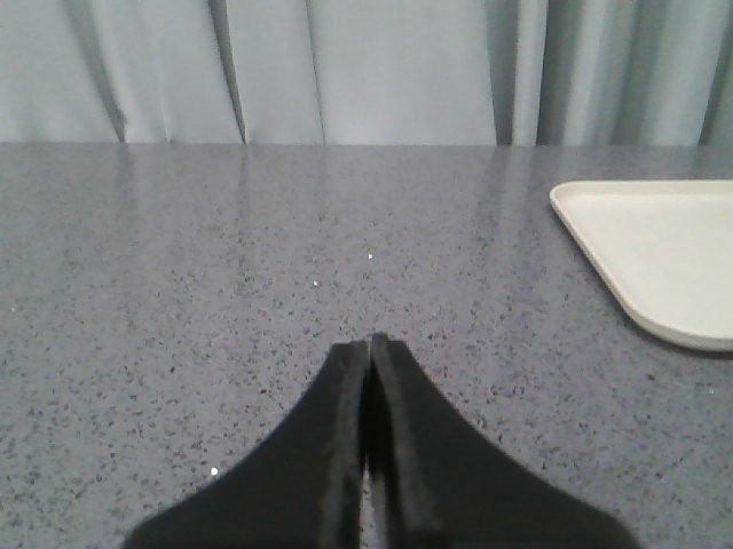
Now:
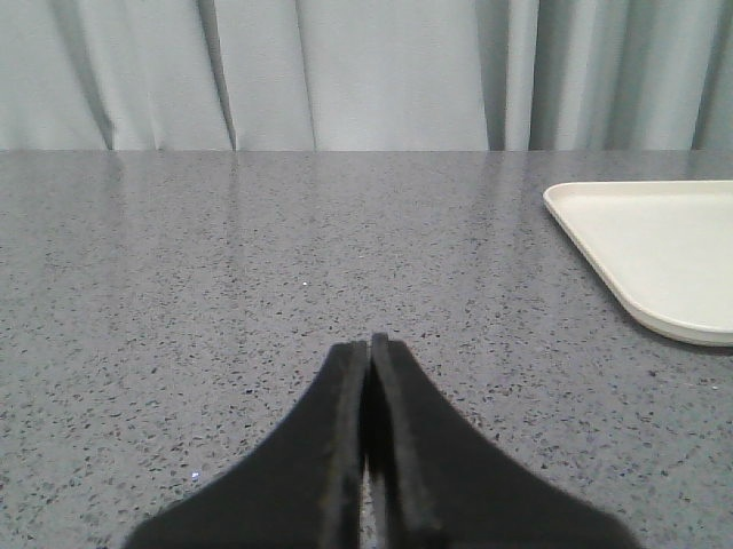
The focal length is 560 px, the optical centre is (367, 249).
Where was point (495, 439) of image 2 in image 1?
[498, 440]
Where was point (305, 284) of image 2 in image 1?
[315, 283]
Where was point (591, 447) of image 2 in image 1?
[590, 449]
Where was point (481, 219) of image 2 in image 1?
[488, 217]
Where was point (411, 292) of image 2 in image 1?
[419, 292]
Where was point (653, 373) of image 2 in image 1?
[651, 377]
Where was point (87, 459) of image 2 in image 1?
[112, 455]
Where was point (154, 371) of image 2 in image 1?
[172, 369]
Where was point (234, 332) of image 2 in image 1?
[248, 331]
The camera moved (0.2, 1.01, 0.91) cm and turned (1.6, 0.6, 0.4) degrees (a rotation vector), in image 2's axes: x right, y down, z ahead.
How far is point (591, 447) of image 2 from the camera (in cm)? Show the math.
In image 1: (590, 449)
Lens distortion: small
Corrected for the turn = (590, 449) rotated by (-1.6, -0.6, -0.4) degrees = (587, 464)
Shift in y = 464 - 447 = 17 px
Pixels from centre = 464 - 249 = 215 px
Depth = (focal length * move down - pixels from centre * move ahead) / shift = (560 * 1.01 - 215 * 0.91) / 17 = (565.6 - 195.65) / 17 = 369.95 / 17 = 21.8 cm
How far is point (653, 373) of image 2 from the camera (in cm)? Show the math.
In image 1: (651, 377)
Lens distortion: small
Corrected for the turn = (651, 377) rotated by (-1.6, -0.6, -0.4) degrees = (646, 391)
Shift in y = 391 - 373 = 18 px
Pixels from centre = 391 - 249 = 142 px
Depth = (focal length * move down - pixels from centre * move ahead) / shift = (560 * 1.01 - 142 * 0.91) / 18 = (565.6 - 129.22) / 18 = 436.38 / 18 = 24.2 cm
